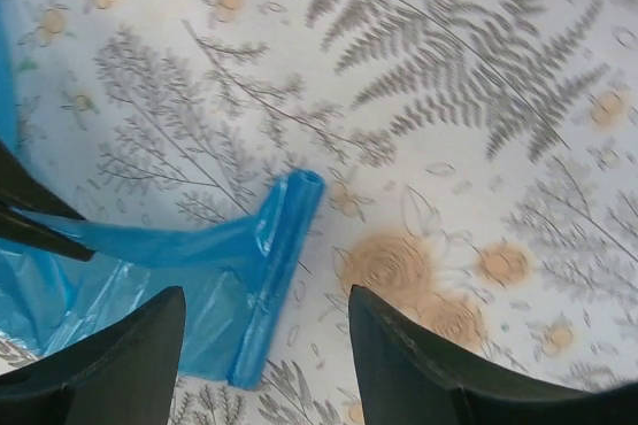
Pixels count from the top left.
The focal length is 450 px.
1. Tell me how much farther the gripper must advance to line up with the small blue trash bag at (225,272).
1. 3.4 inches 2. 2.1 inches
2. 2.1 inches
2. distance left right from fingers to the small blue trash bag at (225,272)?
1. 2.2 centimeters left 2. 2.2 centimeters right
1. 2.2 centimeters left
